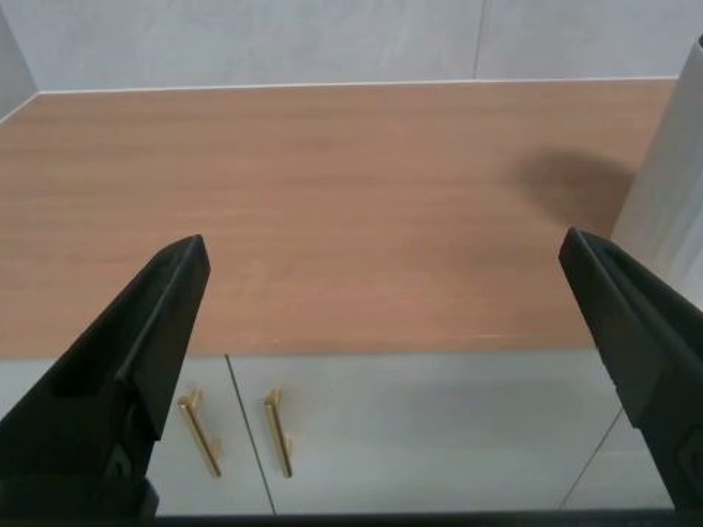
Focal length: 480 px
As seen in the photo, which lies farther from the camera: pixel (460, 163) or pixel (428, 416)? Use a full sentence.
Comparing how far pixel (460, 163) and pixel (428, 416) are from the camera, the farther is pixel (460, 163).
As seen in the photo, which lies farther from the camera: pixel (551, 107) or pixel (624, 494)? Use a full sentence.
Comparing how far pixel (551, 107) and pixel (624, 494) are from the camera, the farther is pixel (551, 107).
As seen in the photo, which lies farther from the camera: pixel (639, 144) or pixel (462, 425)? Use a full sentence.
Comparing how far pixel (639, 144) and pixel (462, 425) are from the camera, the farther is pixel (639, 144).
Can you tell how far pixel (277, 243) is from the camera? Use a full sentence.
The estimated depth of pixel (277, 243) from the camera is 50.5 centimetres.
